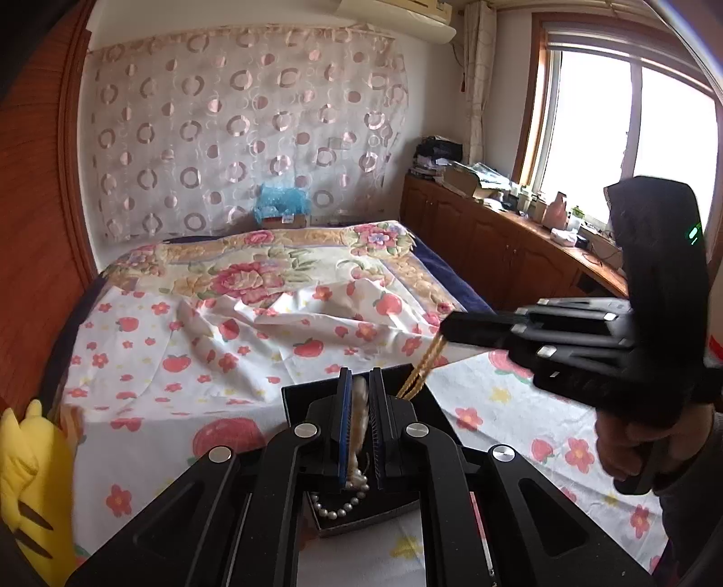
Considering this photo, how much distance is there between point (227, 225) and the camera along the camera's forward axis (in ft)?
5.71

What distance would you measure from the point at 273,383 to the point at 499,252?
1.38m

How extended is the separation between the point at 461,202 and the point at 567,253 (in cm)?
79.4

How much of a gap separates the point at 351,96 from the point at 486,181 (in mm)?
1082

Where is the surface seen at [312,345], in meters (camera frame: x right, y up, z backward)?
(-0.130, -0.100, -0.724)

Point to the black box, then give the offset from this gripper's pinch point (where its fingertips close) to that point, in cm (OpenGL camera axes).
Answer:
[294,399], offset (-5.8, -4.6, -9.9)

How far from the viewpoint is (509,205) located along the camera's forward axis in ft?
5.02

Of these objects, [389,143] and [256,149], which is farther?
[389,143]

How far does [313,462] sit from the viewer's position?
0.229 feet

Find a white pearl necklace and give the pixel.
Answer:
(360,417)

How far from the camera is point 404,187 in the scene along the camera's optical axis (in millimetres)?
2117

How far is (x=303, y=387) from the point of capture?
23.2cm

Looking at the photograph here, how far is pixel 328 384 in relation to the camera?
0.24 m

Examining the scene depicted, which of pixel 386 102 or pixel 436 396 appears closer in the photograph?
pixel 436 396

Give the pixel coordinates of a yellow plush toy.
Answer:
[27, 473]

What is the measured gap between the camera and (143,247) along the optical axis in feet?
3.21

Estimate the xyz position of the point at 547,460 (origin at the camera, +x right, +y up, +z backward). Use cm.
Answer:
(21.7, -17.8, -23.3)

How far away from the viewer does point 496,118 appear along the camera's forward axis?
1535 millimetres

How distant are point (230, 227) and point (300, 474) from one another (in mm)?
2019

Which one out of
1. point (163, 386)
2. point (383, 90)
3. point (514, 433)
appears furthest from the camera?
point (383, 90)
